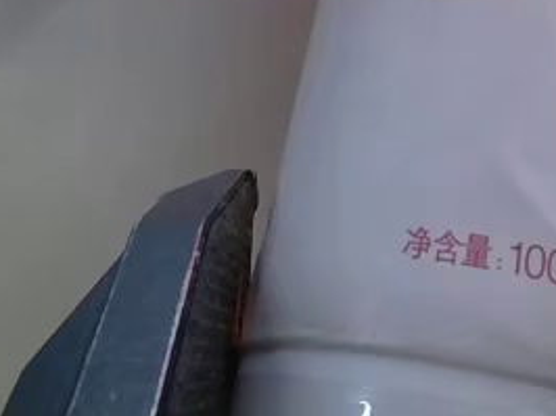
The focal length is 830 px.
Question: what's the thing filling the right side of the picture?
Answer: it looks like a white tube or bottle with printed writing on it.

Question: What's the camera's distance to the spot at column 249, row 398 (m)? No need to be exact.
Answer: 0.08 m

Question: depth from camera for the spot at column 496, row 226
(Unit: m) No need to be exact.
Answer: 0.07 m

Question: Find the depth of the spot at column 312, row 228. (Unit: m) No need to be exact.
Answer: 0.08 m

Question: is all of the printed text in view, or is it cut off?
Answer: cut off at the right edge

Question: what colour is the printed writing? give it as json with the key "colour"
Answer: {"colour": "red"}

